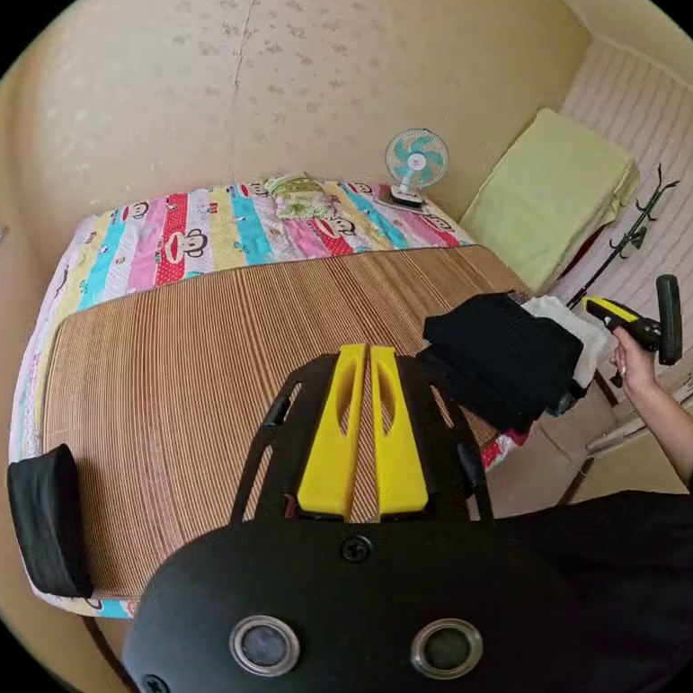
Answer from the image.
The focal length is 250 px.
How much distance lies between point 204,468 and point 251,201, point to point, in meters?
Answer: 1.169 m
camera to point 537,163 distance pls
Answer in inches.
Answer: 50.5 in
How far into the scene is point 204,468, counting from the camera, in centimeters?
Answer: 45.6 cm
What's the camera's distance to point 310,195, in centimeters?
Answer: 111.9 cm
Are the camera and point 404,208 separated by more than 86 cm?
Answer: Yep
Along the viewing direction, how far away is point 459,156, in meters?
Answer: 1.413 m
